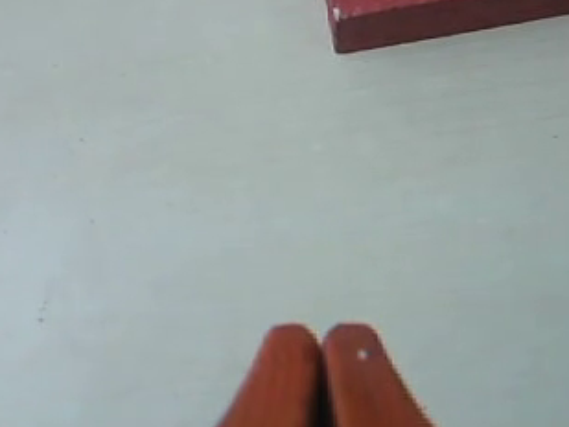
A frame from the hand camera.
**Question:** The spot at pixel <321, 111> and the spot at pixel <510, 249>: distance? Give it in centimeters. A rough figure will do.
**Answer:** 8 centimeters

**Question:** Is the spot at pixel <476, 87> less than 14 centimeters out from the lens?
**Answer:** No

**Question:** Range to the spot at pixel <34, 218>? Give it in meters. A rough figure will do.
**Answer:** 0.32 meters

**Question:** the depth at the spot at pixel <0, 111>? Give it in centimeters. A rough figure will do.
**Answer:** 32 centimeters

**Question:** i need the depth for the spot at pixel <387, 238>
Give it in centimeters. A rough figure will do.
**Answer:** 31 centimeters

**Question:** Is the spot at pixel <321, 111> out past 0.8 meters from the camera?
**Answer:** No

